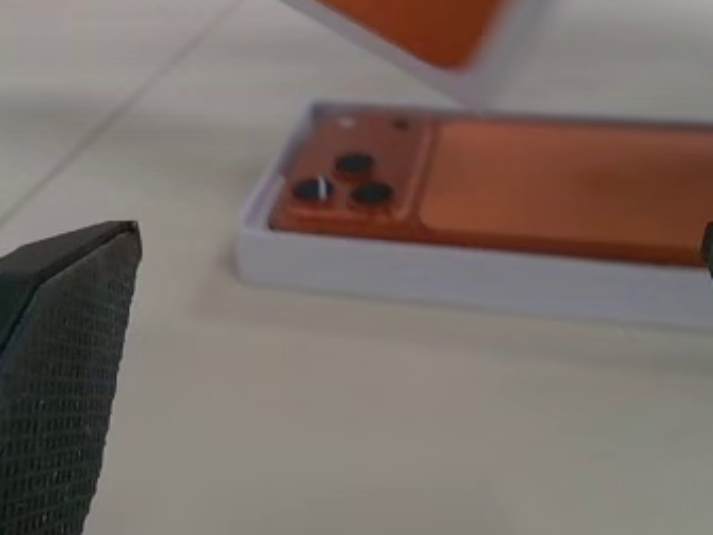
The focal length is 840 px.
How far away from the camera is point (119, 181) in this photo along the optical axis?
0.320 metres

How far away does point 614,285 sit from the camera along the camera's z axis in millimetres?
240

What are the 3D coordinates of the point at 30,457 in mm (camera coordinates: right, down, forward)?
(-27, 16, 72)

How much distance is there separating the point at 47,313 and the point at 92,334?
12mm

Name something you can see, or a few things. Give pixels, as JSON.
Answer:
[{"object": "phone", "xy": [559, 185]}]

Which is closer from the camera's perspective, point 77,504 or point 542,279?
point 77,504

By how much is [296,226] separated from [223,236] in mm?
39

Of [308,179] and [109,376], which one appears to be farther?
[308,179]

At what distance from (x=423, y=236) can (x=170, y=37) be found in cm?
24.9

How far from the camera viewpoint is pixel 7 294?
0.242ft

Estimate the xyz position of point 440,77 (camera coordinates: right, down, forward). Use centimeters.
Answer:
(2.2, -5.0, 21.6)

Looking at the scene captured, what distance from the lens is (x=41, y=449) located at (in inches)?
2.91

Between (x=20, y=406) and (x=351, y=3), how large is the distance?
6.24 inches

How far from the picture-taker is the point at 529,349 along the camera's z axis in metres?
0.237

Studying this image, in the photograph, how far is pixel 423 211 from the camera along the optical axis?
258 mm

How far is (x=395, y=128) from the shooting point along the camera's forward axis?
0.298m

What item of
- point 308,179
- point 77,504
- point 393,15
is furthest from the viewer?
point 308,179

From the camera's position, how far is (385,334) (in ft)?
0.806
